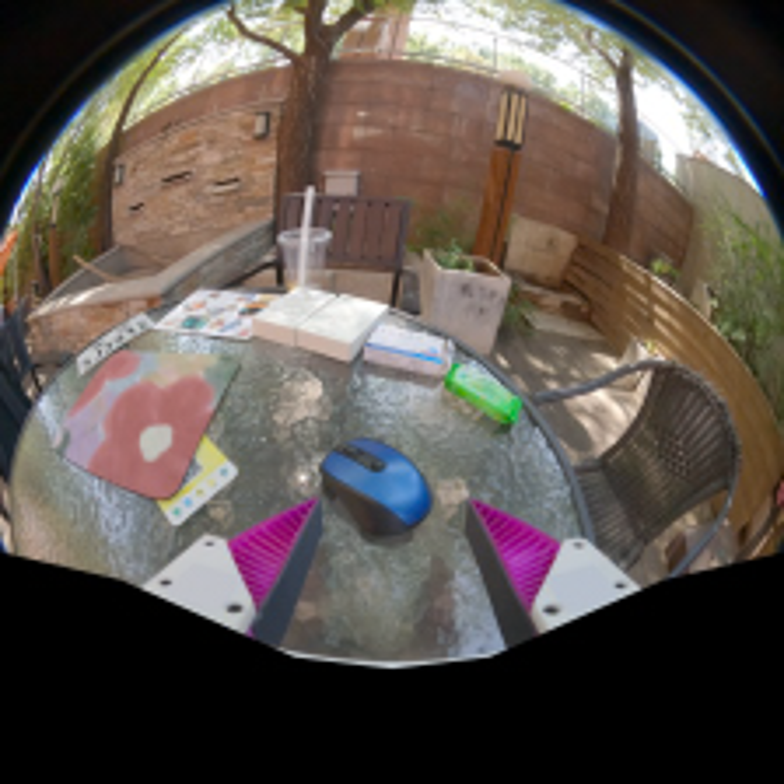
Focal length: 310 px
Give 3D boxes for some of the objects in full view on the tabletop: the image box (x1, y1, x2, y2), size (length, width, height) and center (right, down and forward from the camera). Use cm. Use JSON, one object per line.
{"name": "blue computer mouse", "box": [318, 438, 430, 539], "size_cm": [8.4, 5.4, 3.3], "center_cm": [-1.3, 7.3, 22.2]}

